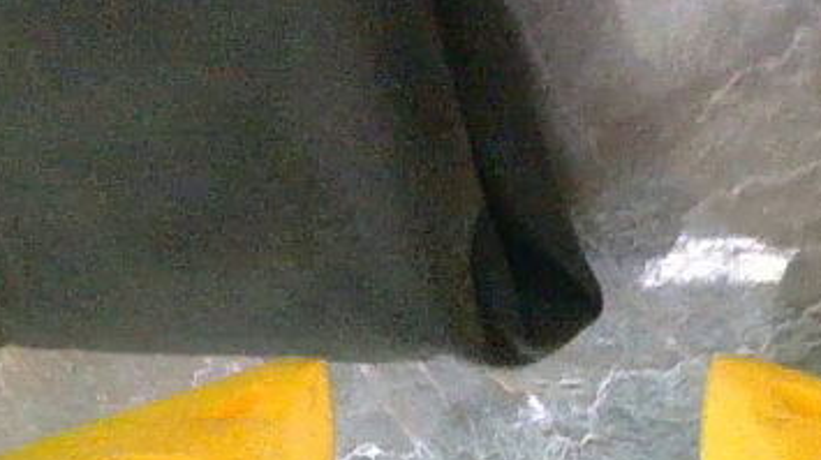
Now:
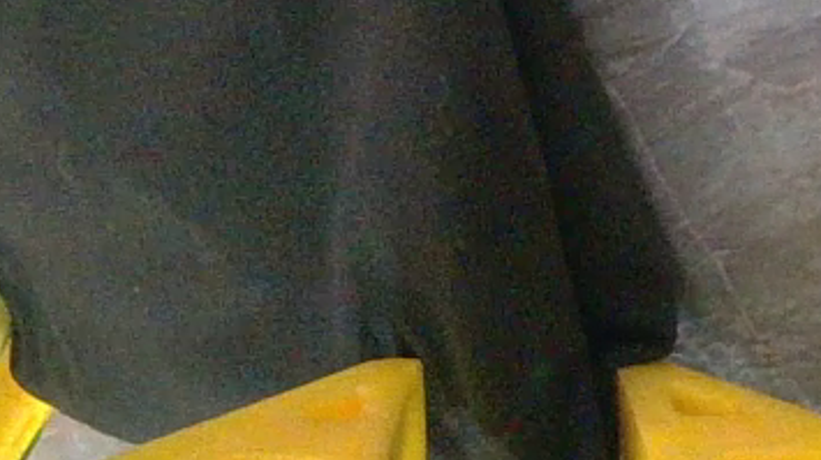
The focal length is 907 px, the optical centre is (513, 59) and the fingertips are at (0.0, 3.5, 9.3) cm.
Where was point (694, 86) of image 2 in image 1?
out of view
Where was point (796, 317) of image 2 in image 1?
[651, 183]
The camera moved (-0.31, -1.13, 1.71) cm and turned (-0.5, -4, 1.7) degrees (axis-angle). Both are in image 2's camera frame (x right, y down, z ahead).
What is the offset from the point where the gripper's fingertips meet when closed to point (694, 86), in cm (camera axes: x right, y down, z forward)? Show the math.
In image 1: out of view, so can't triangulate
Estimated depth ≈ 8.1 cm
Right of the camera = (x − centre x) × depth ÷ focal length = (694 − 513) × 8.1 ÷ 907 = 1.6 cm
Down from the camera = (y − centre y) × depth ÷ focal length = (86 − 59) × 8.1 ÷ 907 = 0.2 cm
Offset = (right, down, depth) − fingertips = (1.6, 0.2, 8.1) − (0.0, 3.5, 9.3) = (1.6, -3.3, -1.2) cm
Is that point where the fingertips would close? no
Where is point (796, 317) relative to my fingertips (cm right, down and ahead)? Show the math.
In image 1: (651, 183)
Lens distortion: small
Corrected for the turn = (651, 183) rotated by (0.5, 4, -1.7) degrees = (720, 171)
Parallax in y = 171 − 317 = -146 px
Pixels from centre = 171 − 59 = 112 px
Depth = (focal length × move down − pixels from centre × move ahead) ÷ parallax = (907 × (-1.13) − 112 × 1.71) ÷ (-146) = (-1024.91 − 191.52) ÷ (-146) = -1216.43 ÷ (-146) = 8.3 cm
Right of the camera = (x − centre x) × depth ÷ focal length = (796 − 513) × 8.3 ÷ 907 = 2.6 cm
Down from the camera = (y − centre y) × depth ÷ focal length = (317 − 59) × 8.3 ÷ 907 = 2.4 cm
Offset = (right, down, depth) − fingertips = (2.6, 2.4, 8.3) − (0.0, 3.5, 9.3) = (2.6, -1.1, -1.0) cm
Is that point where the fingertips would close? maybe
